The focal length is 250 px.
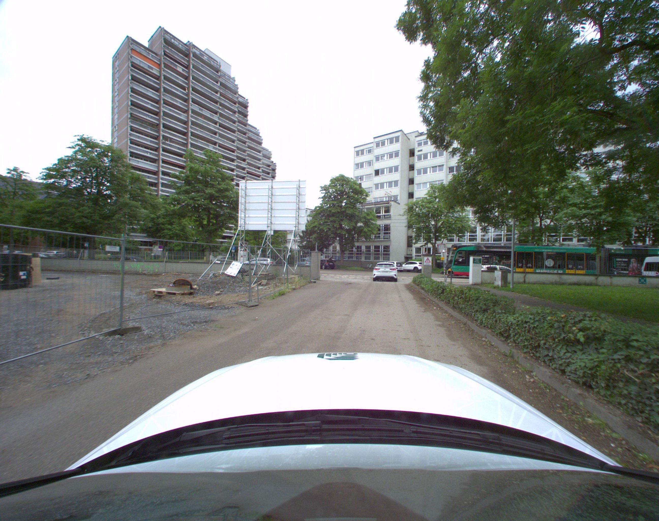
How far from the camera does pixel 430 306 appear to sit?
26.2ft

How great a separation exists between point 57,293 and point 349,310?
37.5 feet

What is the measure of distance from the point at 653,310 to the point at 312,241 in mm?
38654

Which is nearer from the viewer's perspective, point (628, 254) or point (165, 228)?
point (628, 254)

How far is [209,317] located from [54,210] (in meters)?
28.1

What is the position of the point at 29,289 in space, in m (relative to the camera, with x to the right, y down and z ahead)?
(-12.87, 1.26, 10.41)

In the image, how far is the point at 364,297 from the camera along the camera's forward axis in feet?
32.7

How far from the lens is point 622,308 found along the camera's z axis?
691 centimetres

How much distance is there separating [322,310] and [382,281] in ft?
36.9

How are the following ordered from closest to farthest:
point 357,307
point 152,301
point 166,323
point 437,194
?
point 166,323 < point 437,194 < point 357,307 < point 152,301

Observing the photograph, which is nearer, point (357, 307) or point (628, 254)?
point (357, 307)

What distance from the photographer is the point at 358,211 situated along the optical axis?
135ft

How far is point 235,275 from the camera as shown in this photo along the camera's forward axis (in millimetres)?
14799

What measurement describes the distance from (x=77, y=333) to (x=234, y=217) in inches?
734

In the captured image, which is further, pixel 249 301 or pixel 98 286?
pixel 98 286

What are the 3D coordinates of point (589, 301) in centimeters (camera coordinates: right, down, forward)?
(839, 138, 811)

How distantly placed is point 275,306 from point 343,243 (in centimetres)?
3512

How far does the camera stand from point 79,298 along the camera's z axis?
880 centimetres

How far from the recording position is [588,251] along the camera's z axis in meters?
22.2

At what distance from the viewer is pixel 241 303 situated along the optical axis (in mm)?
8198

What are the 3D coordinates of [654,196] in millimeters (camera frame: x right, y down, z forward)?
(12323, -2389, 9473)

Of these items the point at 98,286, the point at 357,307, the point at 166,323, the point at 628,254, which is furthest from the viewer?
the point at 628,254

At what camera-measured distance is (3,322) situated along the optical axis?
5.62m
